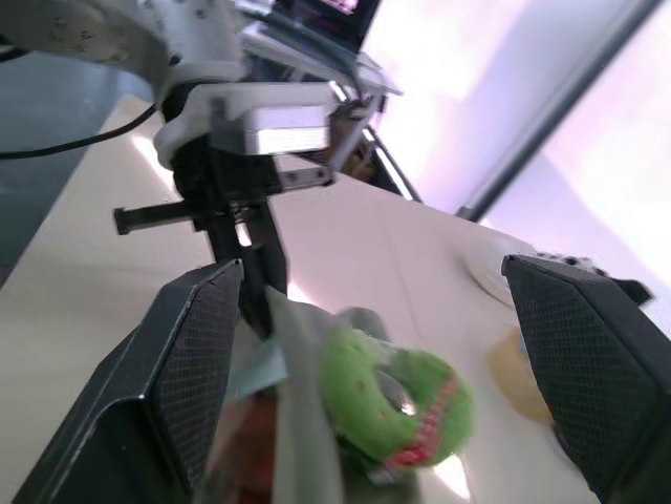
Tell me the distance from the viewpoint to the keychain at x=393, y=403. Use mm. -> Roughly 158 mm from the viewpoint.
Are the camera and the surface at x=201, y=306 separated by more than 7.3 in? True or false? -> false
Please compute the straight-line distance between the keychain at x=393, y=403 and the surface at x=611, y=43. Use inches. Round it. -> It comes to 46 in.
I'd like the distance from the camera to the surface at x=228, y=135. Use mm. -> Looks like 164 mm.
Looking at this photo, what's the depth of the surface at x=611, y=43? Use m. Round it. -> Estimated at 0.97 m.
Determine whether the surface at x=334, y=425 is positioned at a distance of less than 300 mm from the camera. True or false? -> true
